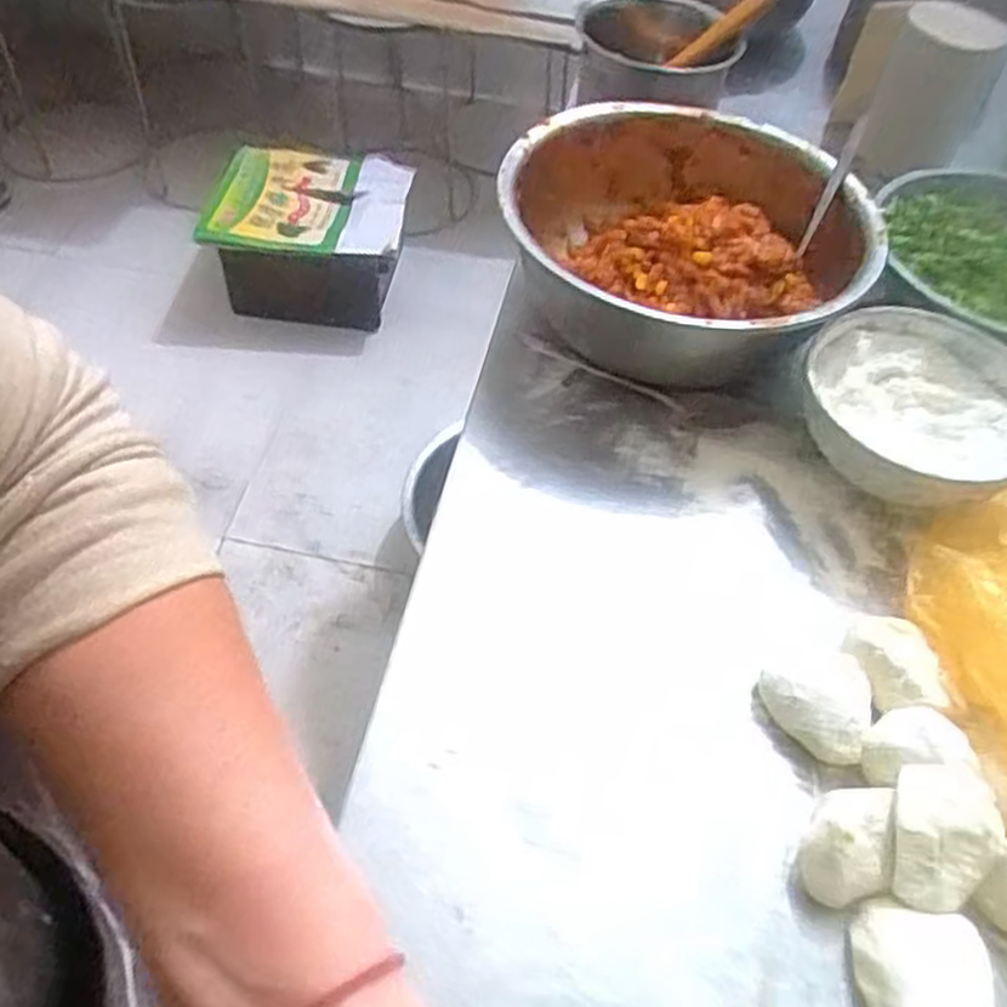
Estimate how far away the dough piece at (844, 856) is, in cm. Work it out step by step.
Edges: (843, 788), (843, 909)
Actual size ≈ 5.4 cm
Size in pixels = 909 - 788 = 121 px
Focal length ≈ 930 px
Distance = focal length · actual size / size in pixels = 930 · 5.4 / 121 = 41.5 cm
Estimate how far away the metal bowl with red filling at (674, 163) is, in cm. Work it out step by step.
Edges: (510, 234), (886, 237)
Actual size ≈ 25.8 cm
Size in pixels = √((886 - 510)² + (237 - 234)²) = 376 px
Distance = focal length · actual size / size in pixels = 930 · 25.8 / 376 = 63.8 cm
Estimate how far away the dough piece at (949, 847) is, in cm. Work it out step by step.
Edges: (948, 765), (948, 913)
Actual size ≈ 6.4 cm
Size in pixels = 913 - 765 = 148 px
Distance = focal length · actual size / size in pixels = 930 · 6.4 / 148 = 40.2 cm
